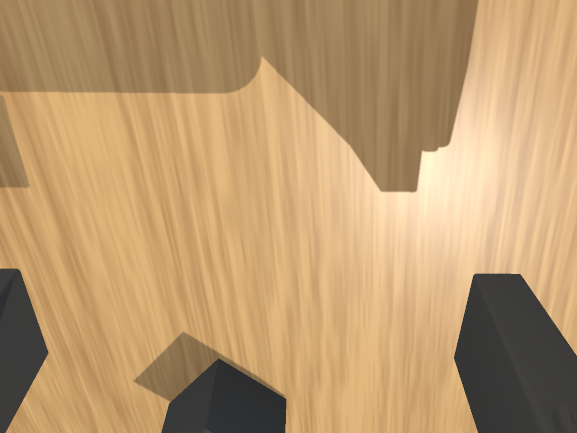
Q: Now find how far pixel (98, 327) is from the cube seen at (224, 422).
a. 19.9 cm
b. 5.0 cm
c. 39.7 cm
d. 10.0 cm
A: b. 5.0 cm
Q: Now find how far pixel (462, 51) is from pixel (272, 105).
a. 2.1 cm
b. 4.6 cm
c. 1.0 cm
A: b. 4.6 cm
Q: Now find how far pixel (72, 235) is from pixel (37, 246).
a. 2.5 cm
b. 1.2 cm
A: b. 1.2 cm
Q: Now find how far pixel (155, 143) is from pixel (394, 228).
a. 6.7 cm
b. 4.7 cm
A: a. 6.7 cm
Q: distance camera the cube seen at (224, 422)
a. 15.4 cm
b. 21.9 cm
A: a. 15.4 cm
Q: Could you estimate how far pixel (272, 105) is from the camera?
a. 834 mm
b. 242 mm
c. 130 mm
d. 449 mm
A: c. 130 mm
